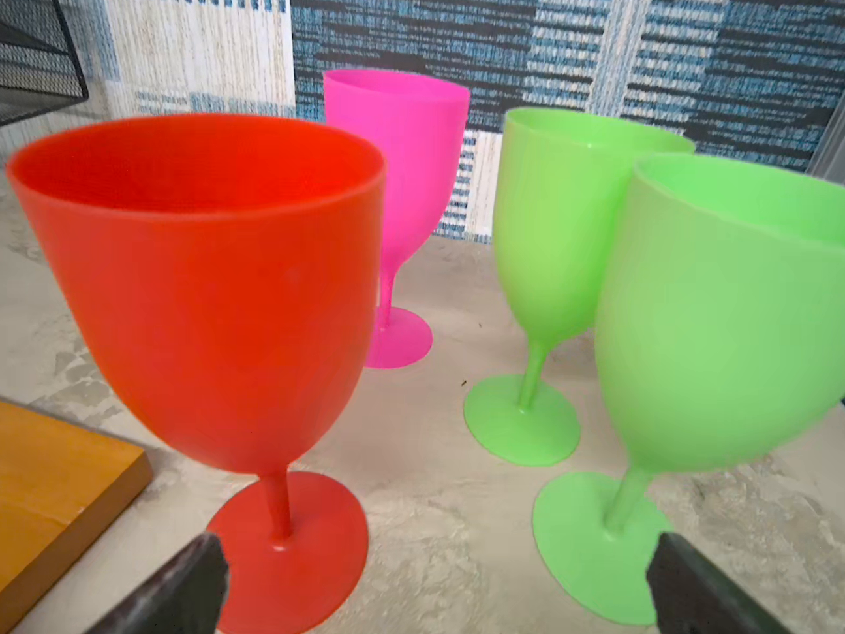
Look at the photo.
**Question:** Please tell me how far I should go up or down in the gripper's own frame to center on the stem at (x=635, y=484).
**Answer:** 6.2 centimeters down

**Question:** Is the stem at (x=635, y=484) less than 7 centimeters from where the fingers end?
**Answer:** no

